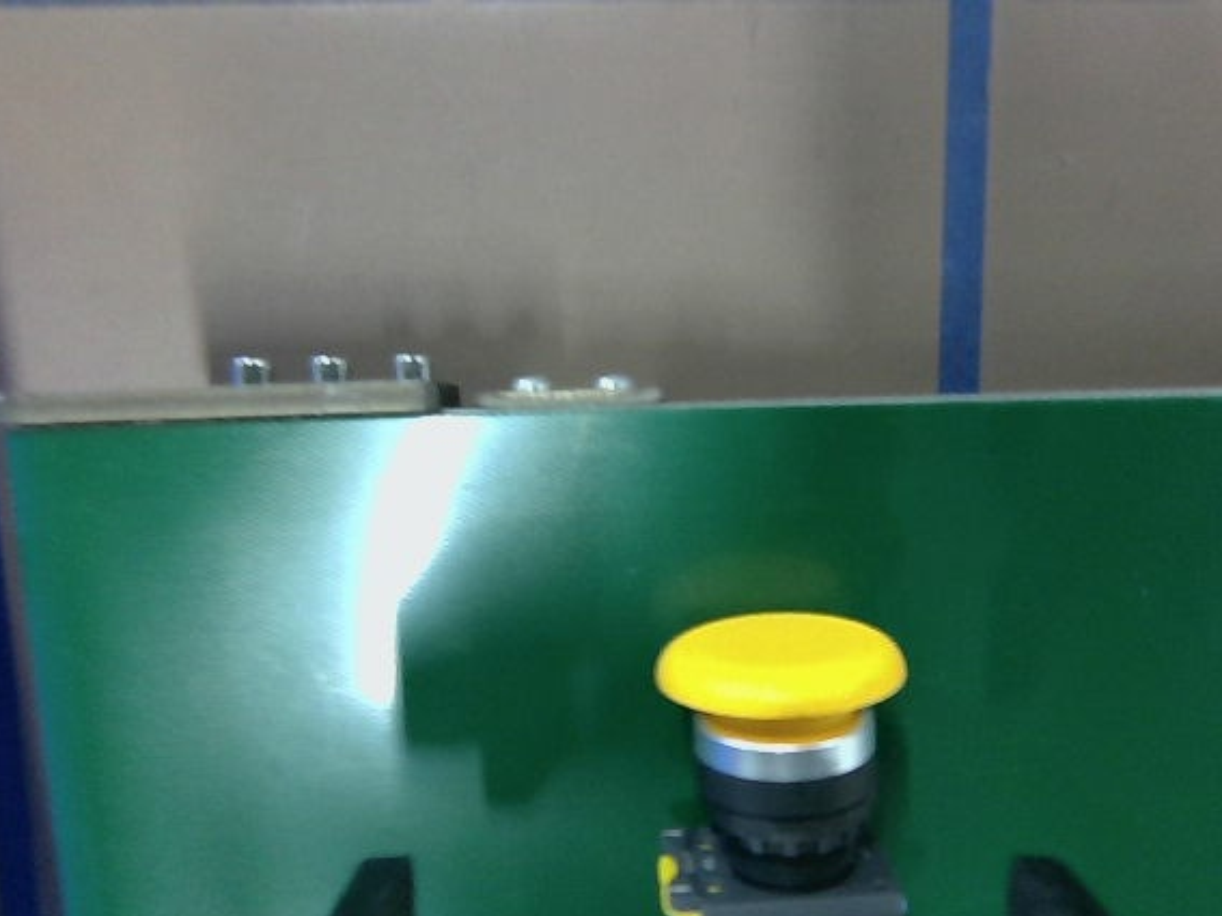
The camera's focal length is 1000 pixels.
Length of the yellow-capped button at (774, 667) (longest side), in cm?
4.3 centimetres
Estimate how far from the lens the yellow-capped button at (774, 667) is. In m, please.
0.164 metres
